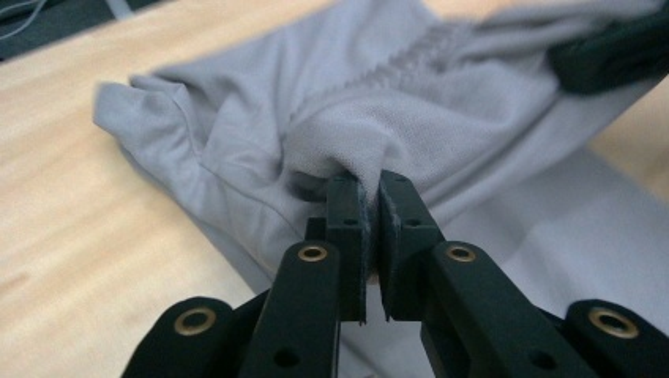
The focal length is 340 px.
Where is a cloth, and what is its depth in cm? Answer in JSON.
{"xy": [428, 92], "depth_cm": 15.4}
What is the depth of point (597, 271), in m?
0.163
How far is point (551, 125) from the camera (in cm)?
13.8
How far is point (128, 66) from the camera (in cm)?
26.0
